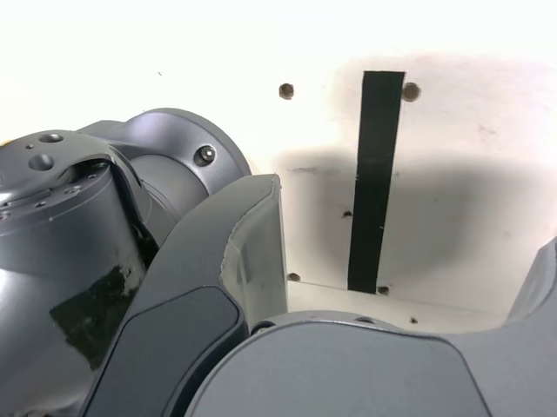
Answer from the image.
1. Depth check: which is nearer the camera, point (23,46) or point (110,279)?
point (110,279)
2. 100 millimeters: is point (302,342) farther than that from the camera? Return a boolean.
False
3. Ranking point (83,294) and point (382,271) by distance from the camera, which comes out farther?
point (382,271)
